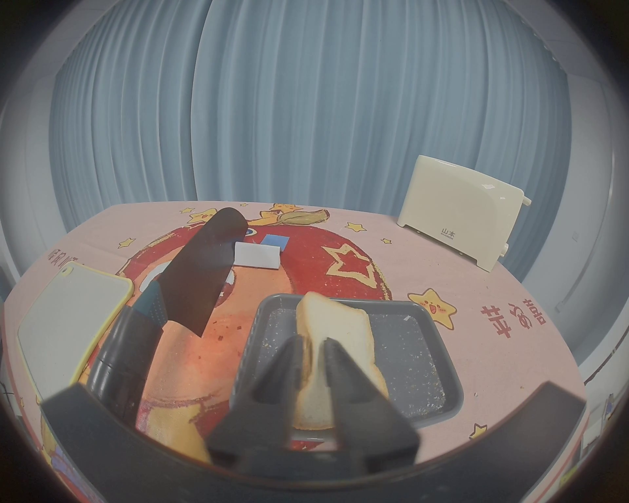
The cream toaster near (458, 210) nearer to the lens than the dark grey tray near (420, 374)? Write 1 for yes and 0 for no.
0
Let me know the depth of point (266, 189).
855 millimetres
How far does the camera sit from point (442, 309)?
160 millimetres
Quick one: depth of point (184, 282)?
102 millimetres
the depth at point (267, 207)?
381 millimetres
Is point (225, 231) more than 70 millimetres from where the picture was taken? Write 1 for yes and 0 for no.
1
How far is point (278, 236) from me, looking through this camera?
267 millimetres
